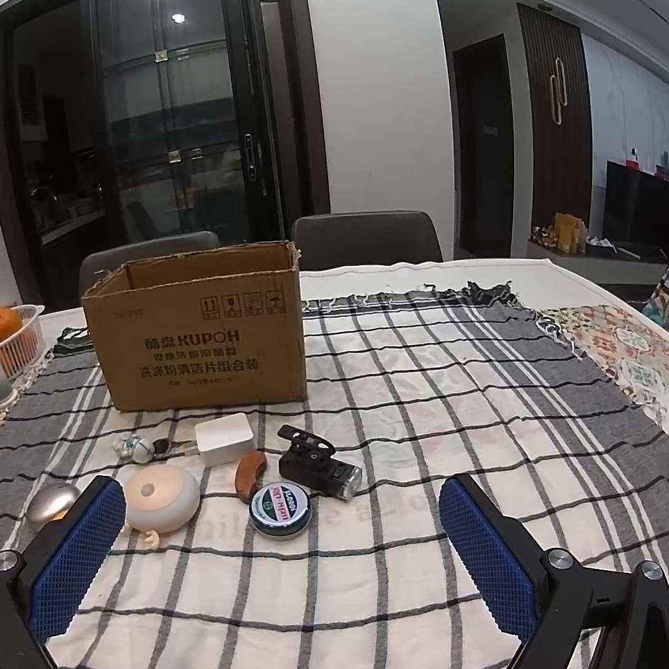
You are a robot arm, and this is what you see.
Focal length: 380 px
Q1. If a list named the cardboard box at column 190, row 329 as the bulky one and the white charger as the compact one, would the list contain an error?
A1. No.

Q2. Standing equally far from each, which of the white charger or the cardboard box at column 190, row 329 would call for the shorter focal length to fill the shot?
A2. The cardboard box.

